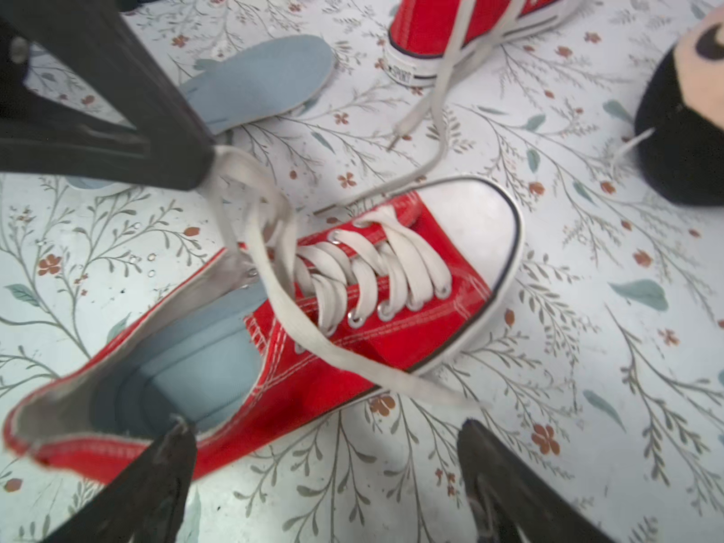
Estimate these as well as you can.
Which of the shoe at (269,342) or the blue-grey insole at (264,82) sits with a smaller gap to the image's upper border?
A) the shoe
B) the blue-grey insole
B
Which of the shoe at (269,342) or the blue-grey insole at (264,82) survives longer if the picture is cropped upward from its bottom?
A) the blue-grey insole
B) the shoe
A
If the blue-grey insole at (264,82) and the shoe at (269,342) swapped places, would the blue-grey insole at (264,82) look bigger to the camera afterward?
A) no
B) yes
B
